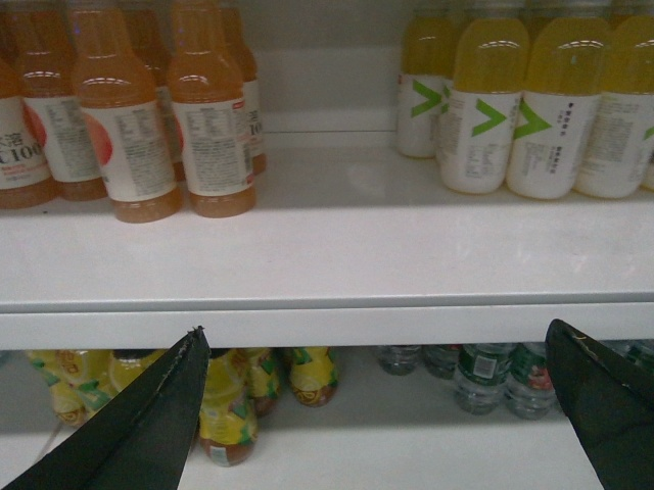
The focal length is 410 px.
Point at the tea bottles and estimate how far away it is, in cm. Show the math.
Location: (154, 112)
Opposite edges: (84, 120), (155, 97)
Span in pixels = sqrt((155 - 84)^2 + (120 - 97)^2) = 75 px
Physical span: about 5.8 cm
Distance from the camera = focal length * physical span / span in pixels = 410 * 5.8 / 75 = 31.7 cm
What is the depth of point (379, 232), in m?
0.36
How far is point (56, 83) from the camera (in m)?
0.37
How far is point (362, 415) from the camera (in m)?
0.54
